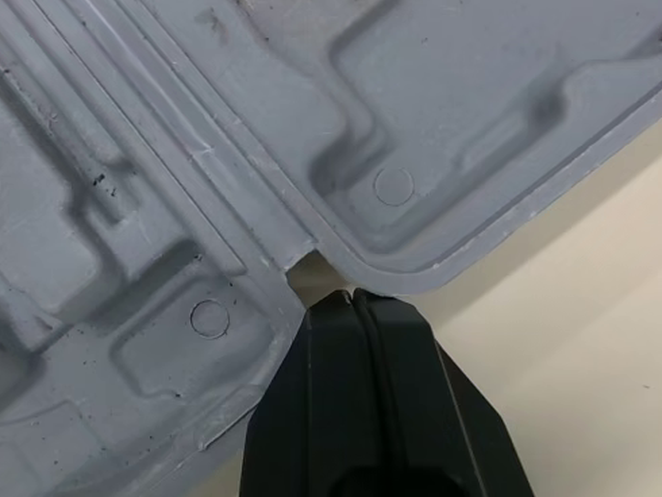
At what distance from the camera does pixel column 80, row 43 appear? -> approx. 9.8 cm
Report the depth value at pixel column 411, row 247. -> approx. 9.5 cm
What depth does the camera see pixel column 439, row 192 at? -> approx. 10.6 cm
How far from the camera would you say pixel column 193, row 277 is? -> approx. 10.7 cm
